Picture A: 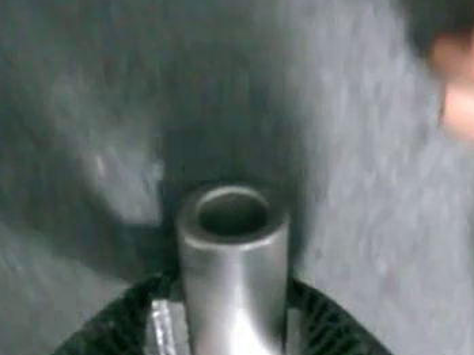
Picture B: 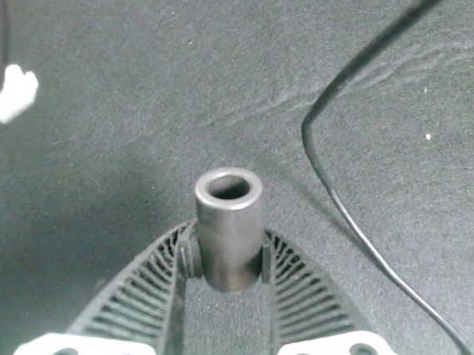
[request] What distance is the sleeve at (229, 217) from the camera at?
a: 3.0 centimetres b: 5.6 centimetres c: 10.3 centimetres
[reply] c
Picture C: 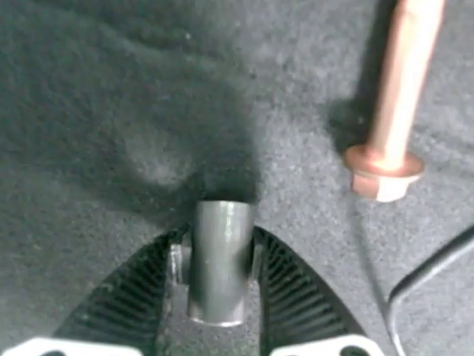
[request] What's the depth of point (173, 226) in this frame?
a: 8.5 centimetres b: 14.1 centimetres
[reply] b
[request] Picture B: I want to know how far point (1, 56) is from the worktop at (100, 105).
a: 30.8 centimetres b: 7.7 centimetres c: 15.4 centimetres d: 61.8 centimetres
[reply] b
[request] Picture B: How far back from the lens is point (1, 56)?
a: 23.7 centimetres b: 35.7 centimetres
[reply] a
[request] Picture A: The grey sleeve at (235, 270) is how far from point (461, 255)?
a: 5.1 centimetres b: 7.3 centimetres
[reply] a
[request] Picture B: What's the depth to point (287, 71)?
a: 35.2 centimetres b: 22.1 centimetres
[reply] b
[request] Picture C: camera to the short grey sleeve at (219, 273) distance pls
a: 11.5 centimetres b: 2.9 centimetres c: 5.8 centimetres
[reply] a
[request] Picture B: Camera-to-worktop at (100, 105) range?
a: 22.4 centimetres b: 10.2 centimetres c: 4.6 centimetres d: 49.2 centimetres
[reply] a
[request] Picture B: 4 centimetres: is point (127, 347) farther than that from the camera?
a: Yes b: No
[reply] a
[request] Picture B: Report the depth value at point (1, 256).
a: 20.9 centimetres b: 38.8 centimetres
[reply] a
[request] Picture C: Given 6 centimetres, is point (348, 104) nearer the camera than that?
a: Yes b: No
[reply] b
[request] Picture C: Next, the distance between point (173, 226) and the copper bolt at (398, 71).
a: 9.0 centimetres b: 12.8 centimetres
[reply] a
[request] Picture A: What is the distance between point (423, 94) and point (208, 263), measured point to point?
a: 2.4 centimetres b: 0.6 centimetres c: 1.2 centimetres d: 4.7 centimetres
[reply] d
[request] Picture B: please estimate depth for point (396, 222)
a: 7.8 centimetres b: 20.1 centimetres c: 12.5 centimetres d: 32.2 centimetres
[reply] b
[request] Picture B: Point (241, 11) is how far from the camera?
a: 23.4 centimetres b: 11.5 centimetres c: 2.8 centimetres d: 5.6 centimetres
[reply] a
